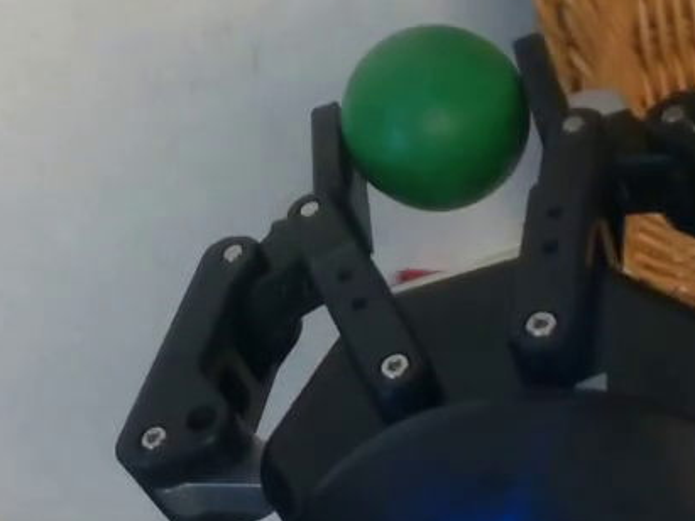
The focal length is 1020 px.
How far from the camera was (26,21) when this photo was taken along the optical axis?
0.371 meters

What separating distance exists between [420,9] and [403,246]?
109 millimetres

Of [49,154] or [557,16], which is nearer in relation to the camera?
[557,16]

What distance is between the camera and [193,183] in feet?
1.367

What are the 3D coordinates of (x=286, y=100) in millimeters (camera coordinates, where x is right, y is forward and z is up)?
(-23, 387, 60)

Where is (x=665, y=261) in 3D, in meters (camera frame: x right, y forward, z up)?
(0.110, 0.360, 0.000)

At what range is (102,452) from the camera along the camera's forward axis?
1.778 ft

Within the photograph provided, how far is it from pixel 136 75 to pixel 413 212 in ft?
0.402

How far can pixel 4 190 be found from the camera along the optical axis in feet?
1.396

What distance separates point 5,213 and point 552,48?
9.87 inches

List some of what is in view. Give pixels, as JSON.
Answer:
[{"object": "ball", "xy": [435, 117]}]

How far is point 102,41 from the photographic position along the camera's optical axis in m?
0.375

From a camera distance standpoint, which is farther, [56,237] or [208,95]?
[56,237]

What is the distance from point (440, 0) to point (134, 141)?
0.435ft

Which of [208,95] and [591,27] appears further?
[208,95]

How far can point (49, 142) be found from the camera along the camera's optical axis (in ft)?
1.337

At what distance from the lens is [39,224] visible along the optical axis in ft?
1.432

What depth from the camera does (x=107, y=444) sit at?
1.760 feet
